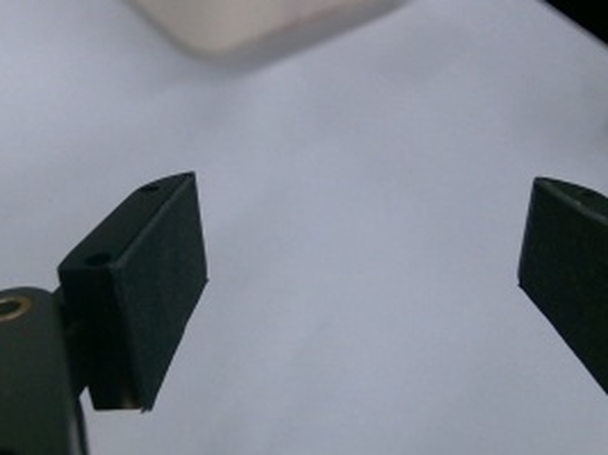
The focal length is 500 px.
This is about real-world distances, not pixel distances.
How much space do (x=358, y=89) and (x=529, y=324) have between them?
0.171m

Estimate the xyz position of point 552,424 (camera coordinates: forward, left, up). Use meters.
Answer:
(0.211, -0.109, -0.086)

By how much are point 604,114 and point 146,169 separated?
0.345 metres

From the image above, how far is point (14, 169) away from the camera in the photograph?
22.1 centimetres

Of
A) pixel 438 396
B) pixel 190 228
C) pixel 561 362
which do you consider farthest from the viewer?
pixel 561 362

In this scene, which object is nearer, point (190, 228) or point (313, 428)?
point (190, 228)

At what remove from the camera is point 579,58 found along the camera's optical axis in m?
0.414

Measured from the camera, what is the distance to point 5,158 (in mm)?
223

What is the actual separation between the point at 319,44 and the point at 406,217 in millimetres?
143

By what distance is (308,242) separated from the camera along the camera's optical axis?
23.5 cm

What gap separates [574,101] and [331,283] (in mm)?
278

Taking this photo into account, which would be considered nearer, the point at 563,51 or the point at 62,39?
the point at 62,39

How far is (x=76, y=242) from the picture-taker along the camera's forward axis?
0.681 feet

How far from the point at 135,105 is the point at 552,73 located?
0.321 m

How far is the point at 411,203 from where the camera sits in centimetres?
26.7

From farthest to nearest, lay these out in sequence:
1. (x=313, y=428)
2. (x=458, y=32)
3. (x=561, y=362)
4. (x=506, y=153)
(x=458, y=32) > (x=506, y=153) > (x=561, y=362) > (x=313, y=428)

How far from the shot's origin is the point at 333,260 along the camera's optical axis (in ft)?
0.763

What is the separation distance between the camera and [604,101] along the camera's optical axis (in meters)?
0.385

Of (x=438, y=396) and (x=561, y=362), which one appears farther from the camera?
(x=561, y=362)

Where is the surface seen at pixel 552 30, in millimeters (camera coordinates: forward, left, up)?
(430, -224, 178)

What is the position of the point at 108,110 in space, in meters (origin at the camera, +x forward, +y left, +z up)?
(0.253, 0.098, 0.059)

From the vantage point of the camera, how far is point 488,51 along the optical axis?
0.380 metres

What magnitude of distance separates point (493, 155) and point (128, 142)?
0.706 ft
